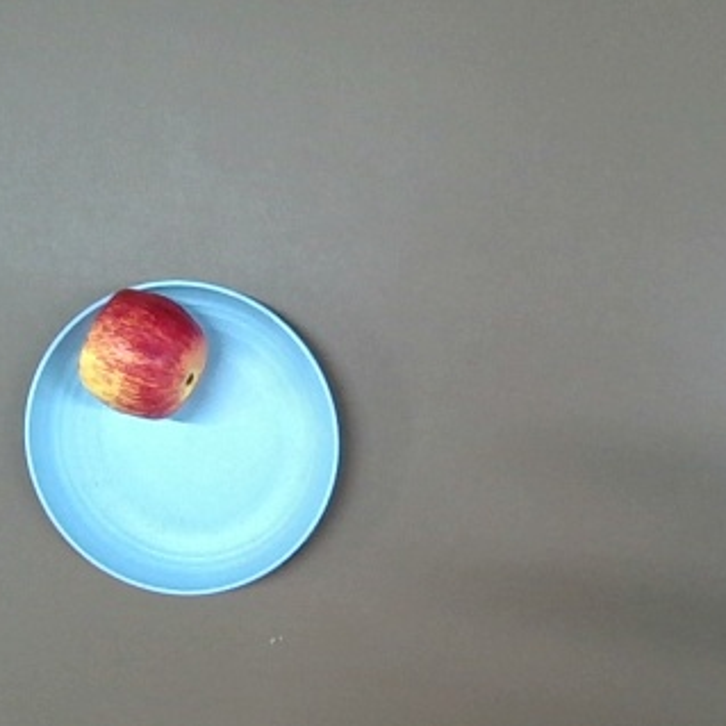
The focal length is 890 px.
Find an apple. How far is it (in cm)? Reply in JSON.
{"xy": [142, 356], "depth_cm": 50.3}
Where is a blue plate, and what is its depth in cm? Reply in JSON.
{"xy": [194, 501], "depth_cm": 58.2}
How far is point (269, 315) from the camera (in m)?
0.550
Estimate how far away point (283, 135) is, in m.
0.553
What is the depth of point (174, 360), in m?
0.514
